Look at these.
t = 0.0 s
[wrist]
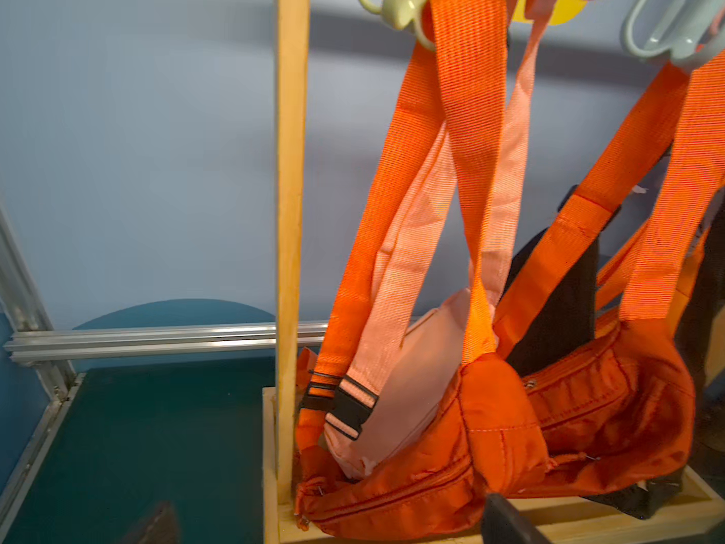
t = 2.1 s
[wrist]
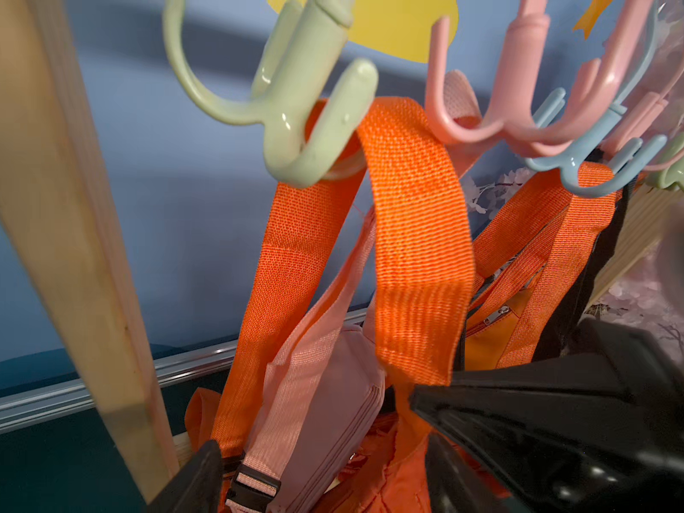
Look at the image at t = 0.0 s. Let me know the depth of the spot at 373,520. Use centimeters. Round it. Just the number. 29
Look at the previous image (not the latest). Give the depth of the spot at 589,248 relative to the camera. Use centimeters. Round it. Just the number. 36
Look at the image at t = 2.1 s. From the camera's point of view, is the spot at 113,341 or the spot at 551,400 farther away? spot at 551,400
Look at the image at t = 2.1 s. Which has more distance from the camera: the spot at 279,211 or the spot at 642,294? spot at 642,294
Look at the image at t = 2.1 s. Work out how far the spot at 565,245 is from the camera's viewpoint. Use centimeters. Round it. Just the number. 23
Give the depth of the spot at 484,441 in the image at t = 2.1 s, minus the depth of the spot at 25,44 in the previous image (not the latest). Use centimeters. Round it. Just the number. -22
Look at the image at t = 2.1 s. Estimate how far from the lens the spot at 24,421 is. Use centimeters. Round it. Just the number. 31
